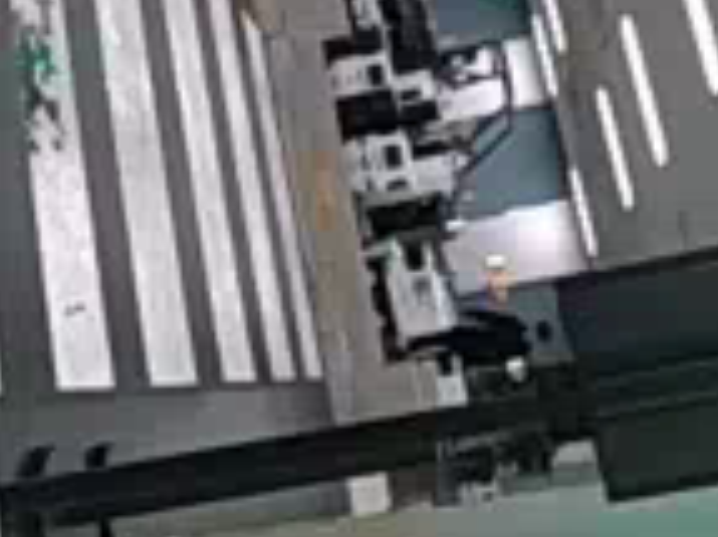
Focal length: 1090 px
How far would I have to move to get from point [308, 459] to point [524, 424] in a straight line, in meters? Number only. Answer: 0.32
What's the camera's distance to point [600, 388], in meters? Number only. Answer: 1.63
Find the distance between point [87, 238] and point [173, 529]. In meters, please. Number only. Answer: 0.92
